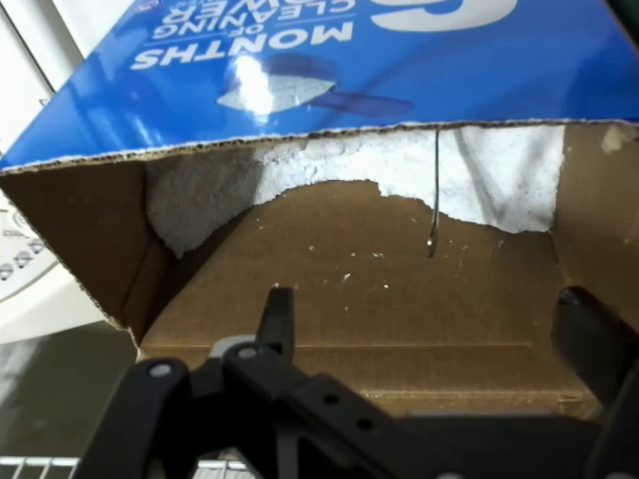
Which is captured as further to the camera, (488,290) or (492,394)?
(488,290)

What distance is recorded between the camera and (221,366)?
0.374 feet

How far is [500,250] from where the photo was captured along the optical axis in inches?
12.98

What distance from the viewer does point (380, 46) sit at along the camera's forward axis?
0.23 meters

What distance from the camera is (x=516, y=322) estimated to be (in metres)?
0.29

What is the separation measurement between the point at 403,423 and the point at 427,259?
0.25 m

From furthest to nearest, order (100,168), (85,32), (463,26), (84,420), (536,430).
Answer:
(84,420) > (85,32) > (100,168) > (463,26) > (536,430)

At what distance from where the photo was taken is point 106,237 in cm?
30.0

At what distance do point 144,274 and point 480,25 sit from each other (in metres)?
0.26

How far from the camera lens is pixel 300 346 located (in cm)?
30.0

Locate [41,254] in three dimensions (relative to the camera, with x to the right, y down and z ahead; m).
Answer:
(-0.309, 0.017, 0.556)

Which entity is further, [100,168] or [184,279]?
[184,279]

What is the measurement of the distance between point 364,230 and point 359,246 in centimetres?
1.6

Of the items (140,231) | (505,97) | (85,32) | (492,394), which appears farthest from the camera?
(85,32)

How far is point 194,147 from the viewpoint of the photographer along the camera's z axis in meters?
0.20

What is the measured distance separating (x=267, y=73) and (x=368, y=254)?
0.15 metres

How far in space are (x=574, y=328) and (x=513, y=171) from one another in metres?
0.21

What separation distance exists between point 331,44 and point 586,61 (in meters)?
0.12

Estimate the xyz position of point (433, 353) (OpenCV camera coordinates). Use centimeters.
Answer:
(6.7, 6.7, 28.3)

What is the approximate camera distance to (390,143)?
373 mm

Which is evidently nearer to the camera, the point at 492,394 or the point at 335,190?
the point at 492,394

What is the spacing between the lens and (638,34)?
366mm

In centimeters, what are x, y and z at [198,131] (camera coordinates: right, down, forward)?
(-5.0, -4.5, 20.6)
